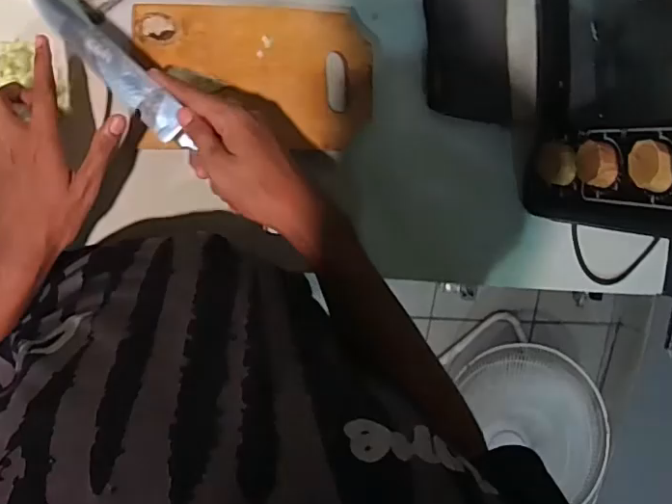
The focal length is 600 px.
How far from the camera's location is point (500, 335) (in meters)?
1.790

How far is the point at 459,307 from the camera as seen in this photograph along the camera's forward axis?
173.1cm

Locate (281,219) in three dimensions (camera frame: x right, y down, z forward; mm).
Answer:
(-38, -22, 409)

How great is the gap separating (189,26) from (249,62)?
64 mm

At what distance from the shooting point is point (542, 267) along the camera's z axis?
68.0 centimetres

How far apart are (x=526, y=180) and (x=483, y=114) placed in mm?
98

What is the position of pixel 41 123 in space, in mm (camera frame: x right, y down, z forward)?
(-212, -95, 386)

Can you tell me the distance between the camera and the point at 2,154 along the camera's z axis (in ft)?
1.266

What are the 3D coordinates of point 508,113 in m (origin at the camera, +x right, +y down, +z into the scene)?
(0.202, -0.148, 0.641)

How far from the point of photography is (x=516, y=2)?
2.077 ft

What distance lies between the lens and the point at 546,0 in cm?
61.8

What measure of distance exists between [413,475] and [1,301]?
31.5 cm

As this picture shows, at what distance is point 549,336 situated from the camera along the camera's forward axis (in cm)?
182.9

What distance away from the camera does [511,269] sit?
65.8 centimetres

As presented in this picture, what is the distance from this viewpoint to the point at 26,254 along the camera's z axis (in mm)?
392
